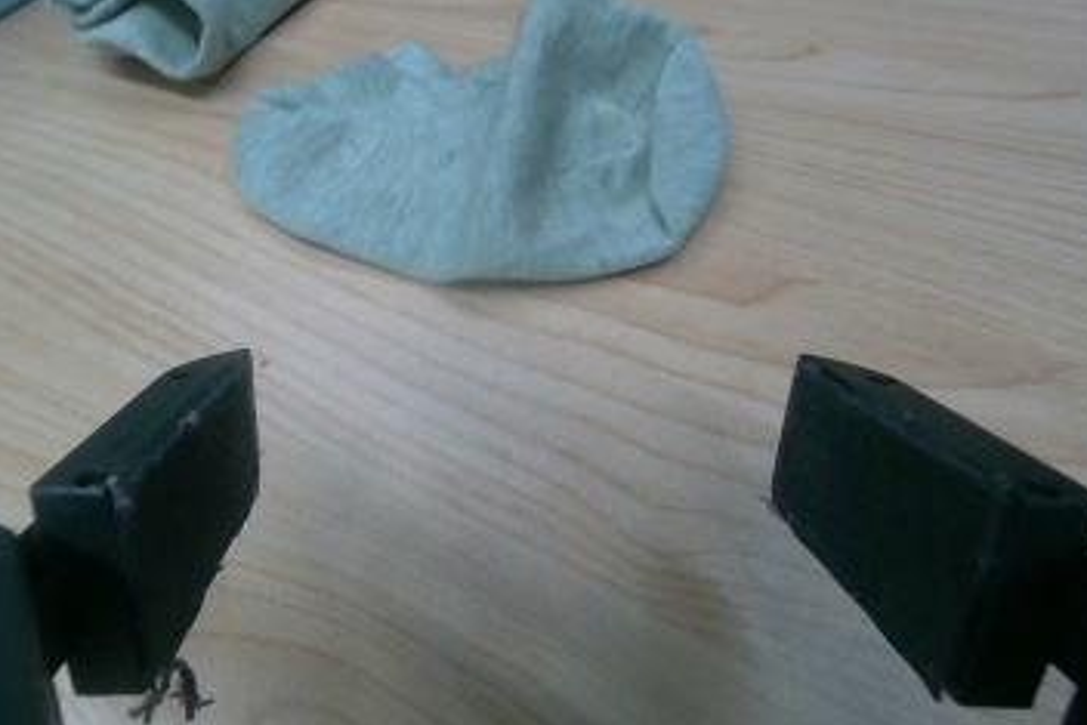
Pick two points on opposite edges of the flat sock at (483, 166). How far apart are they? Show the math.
Actual size ≈ 11.3 cm
Endpoints: (297, 235), (712, 83)
Apparent size = √((712 - 297)² + (235 - 83)²) = 442 px
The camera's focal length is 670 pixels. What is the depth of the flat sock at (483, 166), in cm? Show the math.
Distance = focal length × actual size / apparent size = 670 × 11.3 / 442 = 17.1 cm
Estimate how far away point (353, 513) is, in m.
0.129
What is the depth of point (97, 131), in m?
0.211
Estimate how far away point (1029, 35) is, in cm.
20.0
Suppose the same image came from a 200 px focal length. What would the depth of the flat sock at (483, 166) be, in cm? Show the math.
Distance = focal length × actual size / apparent size = 200 × 11.3 / 442 = 5.1 cm
